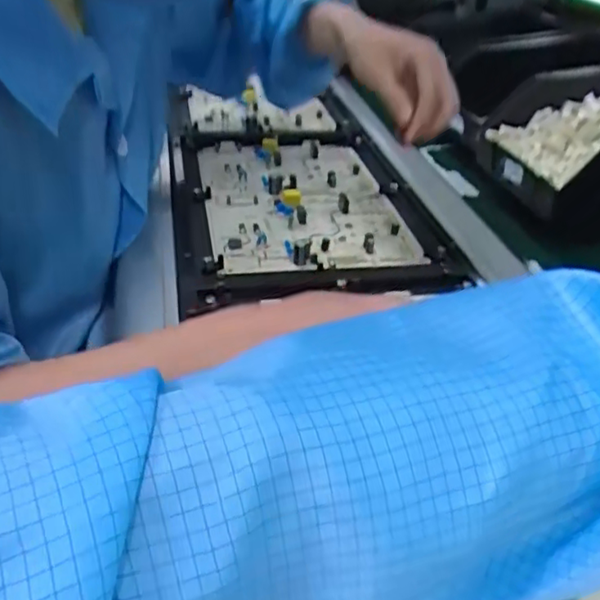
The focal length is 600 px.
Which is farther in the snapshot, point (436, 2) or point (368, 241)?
point (436, 2)

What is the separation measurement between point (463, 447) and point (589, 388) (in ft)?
0.178

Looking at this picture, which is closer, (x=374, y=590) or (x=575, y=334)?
(x=374, y=590)

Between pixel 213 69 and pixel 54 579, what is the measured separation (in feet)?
2.082

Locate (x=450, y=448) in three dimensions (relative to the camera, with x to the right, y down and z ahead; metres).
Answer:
(0.045, 0.044, 0.179)

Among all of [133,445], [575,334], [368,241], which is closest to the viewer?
[133,445]

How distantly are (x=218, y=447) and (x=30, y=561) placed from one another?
0.168 feet

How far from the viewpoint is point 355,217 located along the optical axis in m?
0.620

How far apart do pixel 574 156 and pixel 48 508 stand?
59.4 centimetres

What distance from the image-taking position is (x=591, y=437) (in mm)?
193

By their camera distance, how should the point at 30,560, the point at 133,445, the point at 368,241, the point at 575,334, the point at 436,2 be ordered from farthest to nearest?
the point at 436,2 → the point at 368,241 → the point at 575,334 → the point at 133,445 → the point at 30,560

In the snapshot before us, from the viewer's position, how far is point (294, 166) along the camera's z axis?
0.704m

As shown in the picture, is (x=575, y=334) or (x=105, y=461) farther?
(x=575, y=334)

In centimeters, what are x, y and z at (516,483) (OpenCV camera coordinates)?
(6.6, 5.6, 18.3)

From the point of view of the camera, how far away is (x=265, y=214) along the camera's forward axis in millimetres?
612

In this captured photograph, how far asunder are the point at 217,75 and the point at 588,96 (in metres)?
0.410

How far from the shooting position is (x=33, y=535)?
5.41 inches

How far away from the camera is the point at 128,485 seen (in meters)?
0.150

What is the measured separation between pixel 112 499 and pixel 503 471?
4.44 inches

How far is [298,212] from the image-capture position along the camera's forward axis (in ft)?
1.967

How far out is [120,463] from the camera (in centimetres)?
15.1

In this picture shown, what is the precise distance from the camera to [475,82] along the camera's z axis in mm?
657

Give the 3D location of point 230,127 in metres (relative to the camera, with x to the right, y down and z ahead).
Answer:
(-0.087, -0.215, 0.752)
